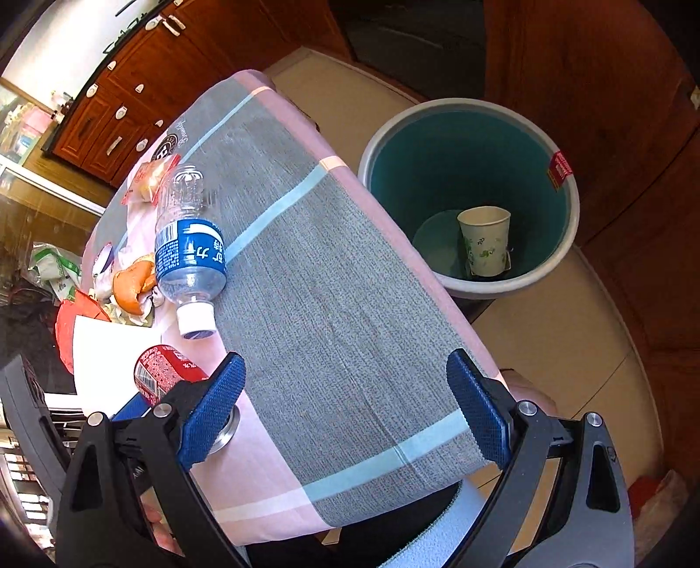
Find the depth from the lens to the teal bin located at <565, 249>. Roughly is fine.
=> Approximately 7 in.
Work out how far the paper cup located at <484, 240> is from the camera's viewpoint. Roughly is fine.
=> Approximately 12 in.
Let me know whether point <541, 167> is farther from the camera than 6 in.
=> Yes.
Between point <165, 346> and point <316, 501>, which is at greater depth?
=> Point <165, 346>.
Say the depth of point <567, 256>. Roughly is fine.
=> Approximately 20 in.
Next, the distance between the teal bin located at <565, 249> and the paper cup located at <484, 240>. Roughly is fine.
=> Approximately 5 in.
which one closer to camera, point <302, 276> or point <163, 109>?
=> Point <302, 276>.
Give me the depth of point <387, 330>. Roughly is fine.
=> Approximately 6 in.
